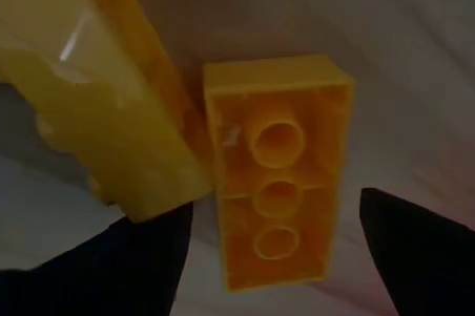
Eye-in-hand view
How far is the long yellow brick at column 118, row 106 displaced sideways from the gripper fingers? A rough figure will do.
left 3 centimeters

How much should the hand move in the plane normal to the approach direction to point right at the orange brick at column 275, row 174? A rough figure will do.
left 0 centimeters / up 2 centimeters

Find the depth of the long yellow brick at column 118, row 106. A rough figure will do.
approximately 6 centimeters

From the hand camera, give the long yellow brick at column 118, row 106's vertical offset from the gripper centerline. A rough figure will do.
up 4 centimeters

